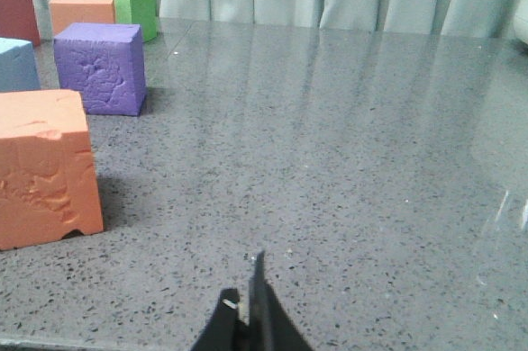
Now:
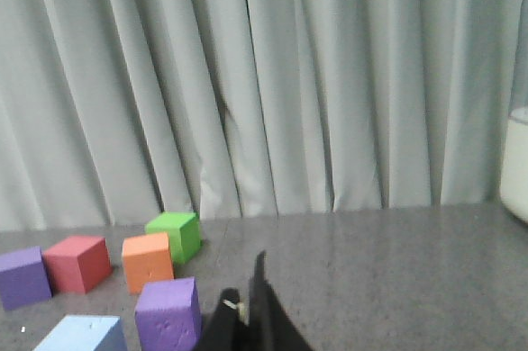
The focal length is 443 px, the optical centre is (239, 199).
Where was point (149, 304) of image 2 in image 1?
[74, 36]
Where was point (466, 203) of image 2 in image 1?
[469, 38]
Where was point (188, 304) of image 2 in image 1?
[127, 41]
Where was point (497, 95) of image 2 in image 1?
out of view
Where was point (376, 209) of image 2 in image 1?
[368, 30]
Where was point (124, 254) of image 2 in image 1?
[53, 1]
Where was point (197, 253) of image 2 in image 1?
[151, 40]
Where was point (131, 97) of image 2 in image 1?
out of view
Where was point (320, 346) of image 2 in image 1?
[289, 125]
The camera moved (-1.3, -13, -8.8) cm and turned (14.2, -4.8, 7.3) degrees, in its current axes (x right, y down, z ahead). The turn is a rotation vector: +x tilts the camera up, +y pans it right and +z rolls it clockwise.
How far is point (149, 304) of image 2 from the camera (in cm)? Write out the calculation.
In image 1: (74, 36)
Lens distortion: small
With the camera's turn undone = (74, 36) rotated by (-14.2, 4.8, -7.3) degrees = (111, 173)
Disparity in y = 173 - 304 = -131 px
Pixels from centre = 173 - 199 = -26 px
Depth = (focal length * move down - pixels from centre * move ahead) / disparity = (443 * (-13) - (-26) * (-8.8)) / (-131) = (-5759 - 228.8) / (-131) = -5987.8 / (-131) = 45.7 cm
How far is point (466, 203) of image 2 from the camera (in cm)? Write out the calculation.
In image 1: (469, 38)
Lens distortion: small
With the camera's turn undone = (469, 38) rotated by (-14.2, 4.8, -7.3) degrees = (486, 121)
Disparity in y = 121 - 203 = -82 px
Pixels from centre = 121 - 199 = -78 px
Depth = (focal length * move down - pixels from centre * move ahead) / disparity = (443 * (-13) - (-78) * (-8.8)) / (-82) = (-5759 - 686.4) / (-82) = -6445.4 / (-82) = 78.6 cm
